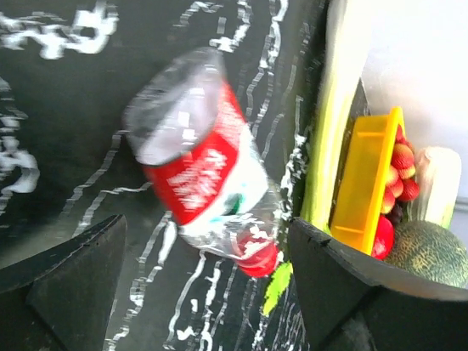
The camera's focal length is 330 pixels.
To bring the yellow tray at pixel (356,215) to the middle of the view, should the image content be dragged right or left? Left
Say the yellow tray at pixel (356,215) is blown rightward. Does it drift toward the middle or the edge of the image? The edge
